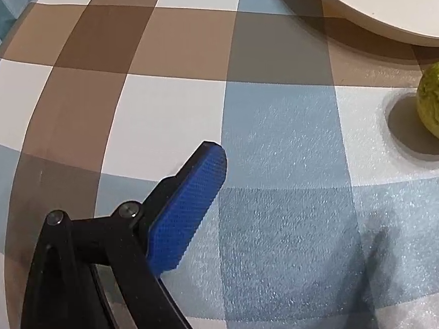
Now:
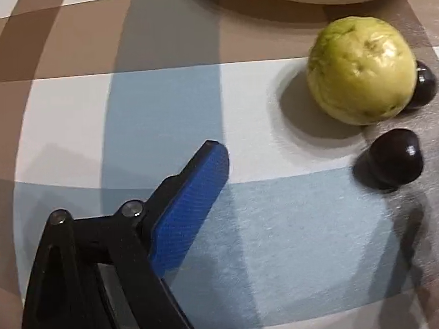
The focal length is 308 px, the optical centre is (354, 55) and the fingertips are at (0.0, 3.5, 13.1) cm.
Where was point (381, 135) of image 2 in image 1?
out of view
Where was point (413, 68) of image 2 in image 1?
out of view
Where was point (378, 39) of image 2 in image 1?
out of view
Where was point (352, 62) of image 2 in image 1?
out of view
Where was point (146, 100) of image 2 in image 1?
[266, 110]
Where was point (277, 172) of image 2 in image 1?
[389, 178]
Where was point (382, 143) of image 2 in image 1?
out of view
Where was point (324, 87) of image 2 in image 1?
[438, 111]
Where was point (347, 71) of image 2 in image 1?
out of view
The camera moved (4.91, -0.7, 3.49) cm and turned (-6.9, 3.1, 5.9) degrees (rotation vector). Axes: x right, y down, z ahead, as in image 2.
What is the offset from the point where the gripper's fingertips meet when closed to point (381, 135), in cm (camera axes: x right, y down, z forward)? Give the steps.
Match in image 1: out of view, so can't triangulate
Estimated depth: about 13.2 cm
Right of the camera = (x - centre x) * depth / focal length = (381 - 354) * 13.2 / 308 = 1.2 cm
Down from the camera = (y - centre y) * depth / focal length = (135 - 55) * 13.2 / 308 = 3.4 cm
From the fingertips = (right, down, depth) - fingertips = (1.2, 3.4, 13.2) - (0.0, 3.5, 13.1) = (1.2, -0.1, 0.1) cm
Between the fingers? yes
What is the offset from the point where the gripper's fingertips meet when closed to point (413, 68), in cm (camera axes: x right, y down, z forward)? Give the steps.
Match in image 1: out of view, so can't triangulate
Estimated depth: about 12.9 cm
Right of the camera = (x - centre x) * depth / focal length = (413 - 354) * 12.9 / 308 = 2.5 cm
Down from the camera = (y - centre y) * depth / focal length = (68 - 55) * 12.9 / 308 = 0.5 cm
From the fingertips = (right, down, depth) - fingertips = (2.5, 0.5, 12.9) - (0.0, 3.5, 13.1) = (2.5, -3.0, -0.2) cm
Between the fingers? no
